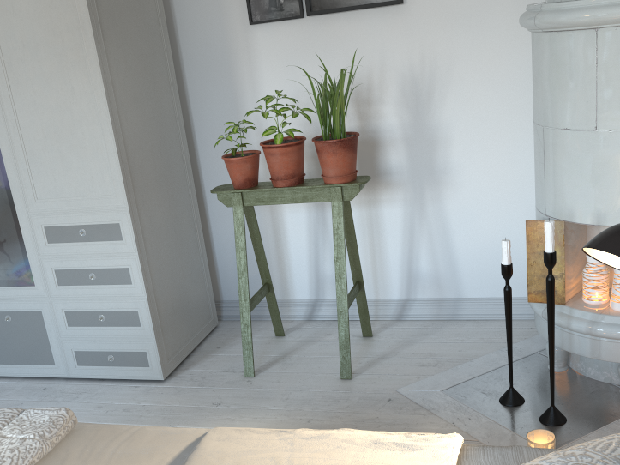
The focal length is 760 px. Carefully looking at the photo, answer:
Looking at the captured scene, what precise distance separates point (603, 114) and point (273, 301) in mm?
1661

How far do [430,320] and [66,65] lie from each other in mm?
1923

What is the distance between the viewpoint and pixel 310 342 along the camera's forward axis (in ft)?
11.4

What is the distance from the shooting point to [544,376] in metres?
2.88

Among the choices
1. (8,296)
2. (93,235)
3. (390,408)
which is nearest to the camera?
(390,408)

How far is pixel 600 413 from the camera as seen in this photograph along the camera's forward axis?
2584mm

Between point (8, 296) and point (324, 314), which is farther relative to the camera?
point (324, 314)

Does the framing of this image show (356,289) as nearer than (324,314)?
Yes

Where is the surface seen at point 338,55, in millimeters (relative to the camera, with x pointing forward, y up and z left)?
(3376, 769, -123)

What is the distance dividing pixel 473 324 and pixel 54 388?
190 cm

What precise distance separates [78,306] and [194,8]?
1.43 m

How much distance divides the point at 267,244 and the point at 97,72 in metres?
1.22

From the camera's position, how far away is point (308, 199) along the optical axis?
3065 mm

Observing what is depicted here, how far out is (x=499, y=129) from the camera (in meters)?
3.28

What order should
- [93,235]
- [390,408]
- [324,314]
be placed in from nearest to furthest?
[390,408], [93,235], [324,314]

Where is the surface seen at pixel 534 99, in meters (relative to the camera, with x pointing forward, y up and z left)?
(2.73, 0.47, -0.79)

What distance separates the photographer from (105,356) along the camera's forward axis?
3.29 metres

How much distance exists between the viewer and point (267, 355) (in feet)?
11.1

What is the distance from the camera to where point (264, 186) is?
10.2 ft

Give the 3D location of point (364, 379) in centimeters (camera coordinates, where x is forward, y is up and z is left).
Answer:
(304, -59, -22)

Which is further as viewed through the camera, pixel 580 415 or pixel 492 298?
pixel 492 298

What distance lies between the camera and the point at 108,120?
2.94 meters

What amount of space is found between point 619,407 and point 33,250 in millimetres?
2384
